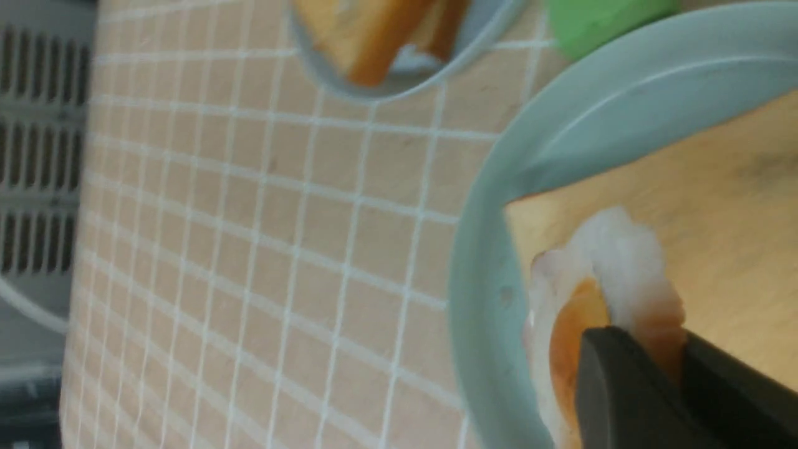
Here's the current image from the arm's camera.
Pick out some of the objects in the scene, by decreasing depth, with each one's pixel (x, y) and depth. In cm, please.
1. gray plastic basket: [45, 45]; 62.2 cm
2. bread slice: [436, 35]; 25.7 cm
3. light blue bowl: [485, 20]; 25.6 cm
4. bread slice: [363, 38]; 24.2 cm
5. light blue plate: [661, 83]; 20.2 cm
6. bread slice: [719, 201]; 17.3 cm

